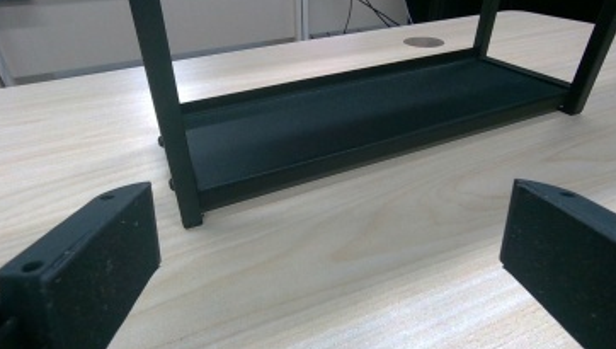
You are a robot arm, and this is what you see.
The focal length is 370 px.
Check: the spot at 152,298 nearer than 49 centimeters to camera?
yes

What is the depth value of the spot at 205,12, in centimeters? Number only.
135.0

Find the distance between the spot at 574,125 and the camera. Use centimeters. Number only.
34.7

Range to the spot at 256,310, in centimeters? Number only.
19.5

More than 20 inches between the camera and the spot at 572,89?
no

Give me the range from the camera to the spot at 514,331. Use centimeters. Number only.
18.1

